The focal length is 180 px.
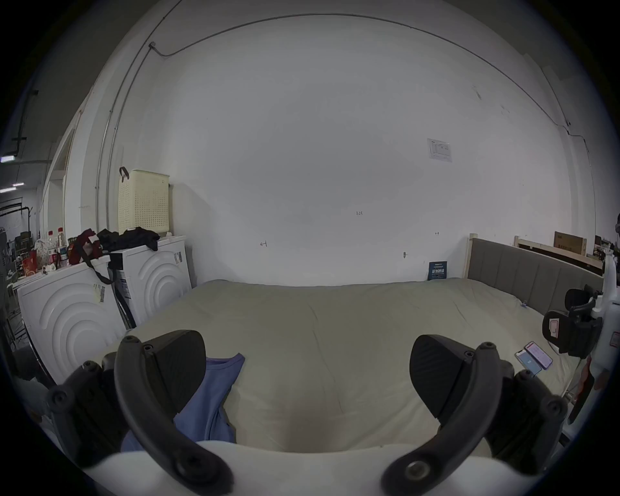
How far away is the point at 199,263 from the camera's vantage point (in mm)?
1261

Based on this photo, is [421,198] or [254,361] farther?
[421,198]

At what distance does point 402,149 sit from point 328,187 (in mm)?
596

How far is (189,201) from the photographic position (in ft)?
3.88

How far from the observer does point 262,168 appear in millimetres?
1116

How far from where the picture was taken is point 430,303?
0.78 m

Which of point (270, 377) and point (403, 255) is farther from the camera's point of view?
point (403, 255)

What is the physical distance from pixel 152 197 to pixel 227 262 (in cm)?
74.9

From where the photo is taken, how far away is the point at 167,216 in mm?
1114

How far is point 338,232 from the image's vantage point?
1.16 metres

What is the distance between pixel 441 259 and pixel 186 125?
7.593ft

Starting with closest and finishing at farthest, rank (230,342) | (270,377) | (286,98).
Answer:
1. (270,377)
2. (230,342)
3. (286,98)

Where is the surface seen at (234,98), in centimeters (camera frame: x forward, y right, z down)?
(101.9, -59.2, -116.8)

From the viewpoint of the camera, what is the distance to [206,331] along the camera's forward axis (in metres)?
0.61

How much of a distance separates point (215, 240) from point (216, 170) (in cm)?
51.3

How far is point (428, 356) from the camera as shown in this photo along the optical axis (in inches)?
2.57

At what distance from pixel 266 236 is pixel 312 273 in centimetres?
39.1

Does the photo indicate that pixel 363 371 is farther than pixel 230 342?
No

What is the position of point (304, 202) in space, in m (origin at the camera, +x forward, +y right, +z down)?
(1.141, -0.039, -0.298)

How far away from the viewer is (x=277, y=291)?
3.432ft

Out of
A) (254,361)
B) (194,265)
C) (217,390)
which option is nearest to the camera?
(217,390)

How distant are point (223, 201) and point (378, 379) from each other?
4.288 feet

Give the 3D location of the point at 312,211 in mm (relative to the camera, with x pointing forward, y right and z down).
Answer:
(1148, 9, -240)
